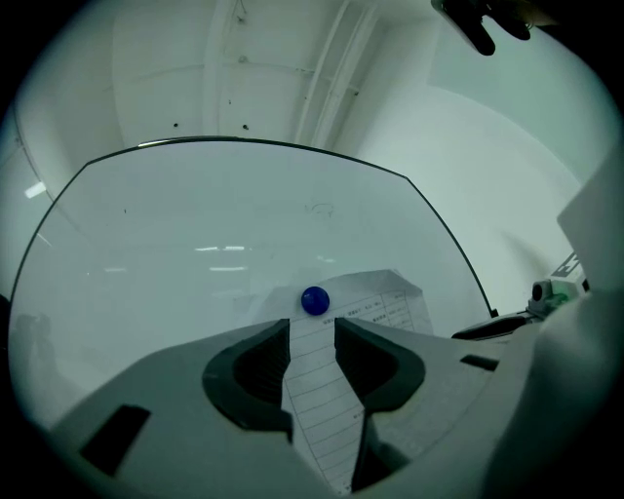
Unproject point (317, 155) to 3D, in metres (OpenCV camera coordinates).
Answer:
(0.013, -0.252, 0.360)

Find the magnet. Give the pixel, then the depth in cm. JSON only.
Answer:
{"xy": [314, 301], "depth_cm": 13.9}

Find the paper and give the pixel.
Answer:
[322,391]

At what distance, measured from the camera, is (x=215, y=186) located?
0.20 m

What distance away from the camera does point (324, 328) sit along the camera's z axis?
0.442 feet

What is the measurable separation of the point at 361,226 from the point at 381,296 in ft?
0.39

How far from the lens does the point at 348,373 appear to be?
0.07 m

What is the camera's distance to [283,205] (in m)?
0.21

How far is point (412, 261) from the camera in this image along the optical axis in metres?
0.23

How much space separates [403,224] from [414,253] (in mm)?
77

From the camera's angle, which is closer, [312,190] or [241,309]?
[241,309]

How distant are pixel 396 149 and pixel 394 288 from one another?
1370 millimetres

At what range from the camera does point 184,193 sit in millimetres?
174

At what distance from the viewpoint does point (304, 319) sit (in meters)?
0.14

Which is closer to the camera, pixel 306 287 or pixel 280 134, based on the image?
pixel 306 287

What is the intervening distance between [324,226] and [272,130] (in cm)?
229.0

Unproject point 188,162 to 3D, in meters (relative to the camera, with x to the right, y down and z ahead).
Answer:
(-0.243, -0.170, 0.214)

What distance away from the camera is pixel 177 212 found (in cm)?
15.5

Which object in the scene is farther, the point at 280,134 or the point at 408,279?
the point at 280,134
